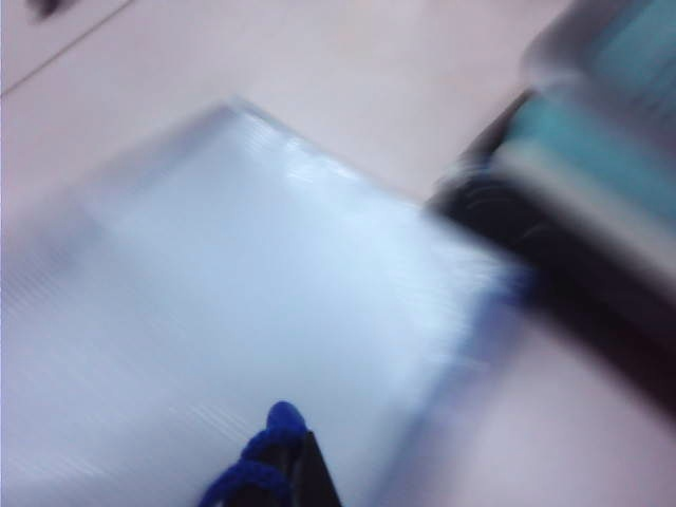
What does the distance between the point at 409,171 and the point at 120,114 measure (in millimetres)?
228

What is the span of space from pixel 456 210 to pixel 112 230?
229mm

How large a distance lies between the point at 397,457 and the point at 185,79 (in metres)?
0.32

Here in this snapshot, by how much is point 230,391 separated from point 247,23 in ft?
0.96

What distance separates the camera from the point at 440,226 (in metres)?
0.31

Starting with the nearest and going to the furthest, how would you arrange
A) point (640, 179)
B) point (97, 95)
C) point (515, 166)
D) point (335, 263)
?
point (640, 179), point (515, 166), point (335, 263), point (97, 95)

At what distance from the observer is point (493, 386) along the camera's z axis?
27.1cm

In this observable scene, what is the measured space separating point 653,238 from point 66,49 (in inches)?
17.81

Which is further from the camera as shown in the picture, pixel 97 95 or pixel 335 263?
pixel 97 95

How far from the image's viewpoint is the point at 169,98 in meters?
0.38

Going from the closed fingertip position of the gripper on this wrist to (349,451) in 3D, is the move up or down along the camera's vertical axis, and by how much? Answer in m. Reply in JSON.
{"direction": "down", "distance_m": 0.073}

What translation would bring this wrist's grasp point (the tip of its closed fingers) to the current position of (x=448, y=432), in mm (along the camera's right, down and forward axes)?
(66, 62, 169)

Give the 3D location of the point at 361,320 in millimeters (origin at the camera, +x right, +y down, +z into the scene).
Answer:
(11, 42, 293)

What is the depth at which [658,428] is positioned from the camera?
25.3 cm

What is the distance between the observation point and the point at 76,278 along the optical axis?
31.6cm

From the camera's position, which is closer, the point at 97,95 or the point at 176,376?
the point at 176,376

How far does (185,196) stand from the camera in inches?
13.14

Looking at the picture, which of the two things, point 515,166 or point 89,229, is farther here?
point 89,229

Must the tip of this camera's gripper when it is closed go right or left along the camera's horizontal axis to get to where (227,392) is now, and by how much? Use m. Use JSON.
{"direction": "left", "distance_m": 0.059}

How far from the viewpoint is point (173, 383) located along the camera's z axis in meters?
0.28

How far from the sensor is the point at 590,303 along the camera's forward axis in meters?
0.26

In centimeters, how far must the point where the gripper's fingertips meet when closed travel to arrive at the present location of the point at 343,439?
18.7

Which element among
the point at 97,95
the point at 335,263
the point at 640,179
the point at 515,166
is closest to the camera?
the point at 640,179

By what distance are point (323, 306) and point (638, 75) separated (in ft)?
0.66

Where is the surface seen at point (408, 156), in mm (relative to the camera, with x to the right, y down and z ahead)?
(44, -66, 333)

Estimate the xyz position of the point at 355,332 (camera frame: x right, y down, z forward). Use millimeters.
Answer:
(7, 49, 291)

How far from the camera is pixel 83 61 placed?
0.40 metres
